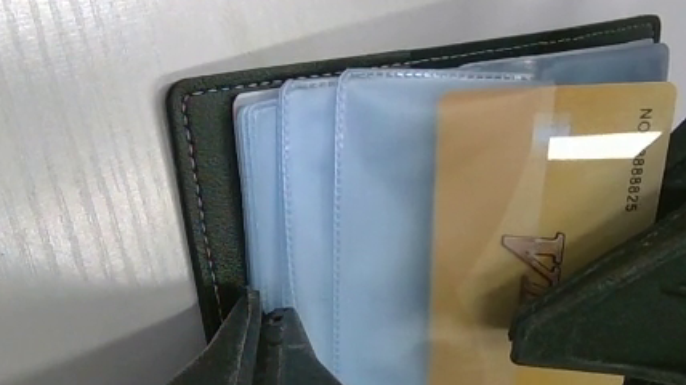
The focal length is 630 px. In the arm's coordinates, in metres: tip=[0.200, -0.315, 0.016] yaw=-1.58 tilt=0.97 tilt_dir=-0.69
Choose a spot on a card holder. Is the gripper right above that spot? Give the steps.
Card holder: at (201, 103)
Where the gripper would land: (254, 316)
Gap right in the picture ≈ -0.016 m
Gap up in the picture ≈ 0.050 m
Picture right, in the arm's axes = (cos(yaw), sin(yaw)) = (cos(-1.58), sin(-1.58)) = (-0.009, -1.000)
Picture up, in the arm's axes = (-sin(yaw), cos(yaw)) = (1.000, -0.009)
Move = gap right × picture right + gap up × picture up = -0.016 × (-0.009, -1.000) + 0.050 × (1.000, -0.009) = (0.050, 0.016) m
Target = tip + move = (0.200, -0.315) + (0.050, 0.016) = (0.250, -0.299) m
Length of the move = √(0.050² + 0.016²) = 0.052 m
Lined up (within 0.02 m)? 0.052 ≥ 0.02, so no
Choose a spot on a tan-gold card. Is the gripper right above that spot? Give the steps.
Tan-gold card: at (548, 170)
Where the gripper would land: (254, 316)
Gap right in the picture ≈ 0.045 m
Gap up in the picture ≈ 0.035 m
Picture right, in the arm's axes = (cos(yaw), sin(yaw)) = (cos(-1.58), sin(-1.58)) = (-0.009, -1.000)
Picture up, in the arm's axes = (-sin(yaw), cos(yaw)) = (1.000, -0.009)
Move = gap right × picture right + gap up × picture up = 0.045 × (-0.009, -1.000) + 0.035 × (1.000, -0.009) = (0.035, -0.045) m
Target = tip + move = (0.200, -0.315) + (0.035, -0.045) = (0.235, -0.360) m
Length of the move = √(0.035² + (-0.045)²) = 0.057 m
Lined up (within 0.02 m)? 0.057 ≥ 0.02, so no
